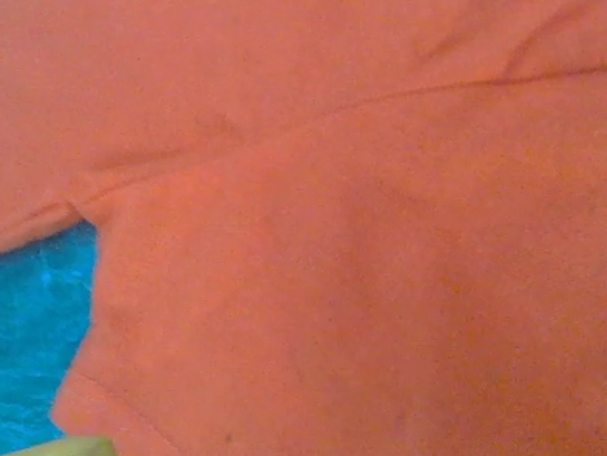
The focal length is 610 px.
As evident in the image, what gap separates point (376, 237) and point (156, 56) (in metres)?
0.104

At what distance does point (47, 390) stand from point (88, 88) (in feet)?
0.355

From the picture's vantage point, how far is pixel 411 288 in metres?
0.158

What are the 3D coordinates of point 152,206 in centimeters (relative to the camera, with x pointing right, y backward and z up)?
(-4.9, -20.7, 0.7)

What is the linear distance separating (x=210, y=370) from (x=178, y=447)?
1.06 inches

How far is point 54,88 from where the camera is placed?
23.8 cm

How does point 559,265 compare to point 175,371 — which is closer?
point 559,265

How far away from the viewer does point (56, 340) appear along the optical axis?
22.5 centimetres

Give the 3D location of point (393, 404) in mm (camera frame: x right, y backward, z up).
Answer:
(24, -158, -47)

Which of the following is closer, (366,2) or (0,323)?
(366,2)

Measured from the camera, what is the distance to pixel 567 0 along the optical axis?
145 millimetres

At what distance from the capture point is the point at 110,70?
22.4 cm

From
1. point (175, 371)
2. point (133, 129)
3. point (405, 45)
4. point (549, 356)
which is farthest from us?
point (133, 129)

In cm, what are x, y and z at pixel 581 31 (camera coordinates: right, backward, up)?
(6.9, -14.2, 4.9)

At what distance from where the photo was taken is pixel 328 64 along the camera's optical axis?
0.179 meters

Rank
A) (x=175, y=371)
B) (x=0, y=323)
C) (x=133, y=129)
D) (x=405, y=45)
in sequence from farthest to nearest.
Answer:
(x=0, y=323), (x=133, y=129), (x=175, y=371), (x=405, y=45)

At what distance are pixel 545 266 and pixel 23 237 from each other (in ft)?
0.618

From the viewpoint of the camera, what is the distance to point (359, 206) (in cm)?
16.9

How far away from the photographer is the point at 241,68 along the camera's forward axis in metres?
0.195

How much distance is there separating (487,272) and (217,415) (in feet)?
0.304

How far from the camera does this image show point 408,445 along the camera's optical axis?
154 mm

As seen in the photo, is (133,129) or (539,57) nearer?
(539,57)

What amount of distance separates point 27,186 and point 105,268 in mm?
53
